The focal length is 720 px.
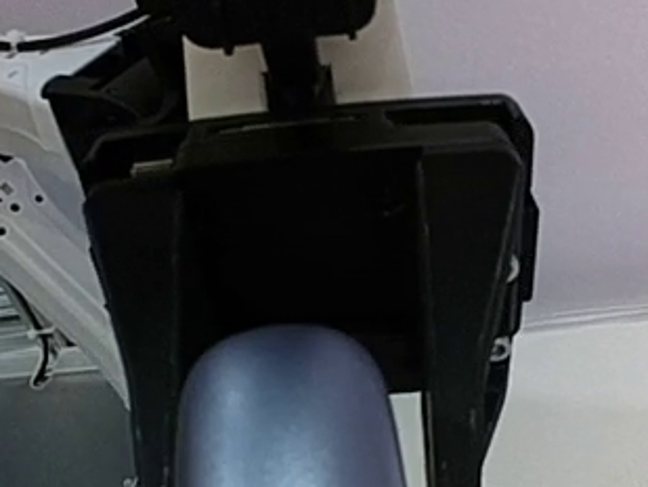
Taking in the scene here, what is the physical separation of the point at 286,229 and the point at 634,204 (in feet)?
1.766

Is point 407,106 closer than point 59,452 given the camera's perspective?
Yes

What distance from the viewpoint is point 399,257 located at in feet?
0.494

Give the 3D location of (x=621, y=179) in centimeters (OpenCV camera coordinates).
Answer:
(25.9, -6.0, 58.8)

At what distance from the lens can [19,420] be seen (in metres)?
0.662

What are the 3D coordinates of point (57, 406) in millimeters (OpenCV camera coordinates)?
(-267, 159, 669)

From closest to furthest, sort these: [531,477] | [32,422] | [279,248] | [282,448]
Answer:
[282,448], [279,248], [531,477], [32,422]

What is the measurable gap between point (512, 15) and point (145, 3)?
35.5 cm

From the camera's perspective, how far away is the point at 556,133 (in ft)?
1.863

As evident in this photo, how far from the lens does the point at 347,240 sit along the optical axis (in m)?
0.149

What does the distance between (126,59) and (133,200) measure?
0.558 feet

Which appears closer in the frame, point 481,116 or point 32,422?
point 481,116

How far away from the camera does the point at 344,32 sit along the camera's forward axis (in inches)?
4.80

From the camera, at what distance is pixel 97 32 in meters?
0.311

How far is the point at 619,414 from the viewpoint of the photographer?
52.7 centimetres

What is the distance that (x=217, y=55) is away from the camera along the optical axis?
0.510ft

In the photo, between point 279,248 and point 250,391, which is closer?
point 250,391

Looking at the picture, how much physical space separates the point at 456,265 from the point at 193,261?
0.049 metres

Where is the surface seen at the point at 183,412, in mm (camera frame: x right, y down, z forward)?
(-17, 20, 82)

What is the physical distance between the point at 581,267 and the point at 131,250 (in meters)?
0.592

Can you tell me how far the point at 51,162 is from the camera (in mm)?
305

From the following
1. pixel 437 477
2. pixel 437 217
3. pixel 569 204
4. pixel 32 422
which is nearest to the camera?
pixel 437 477
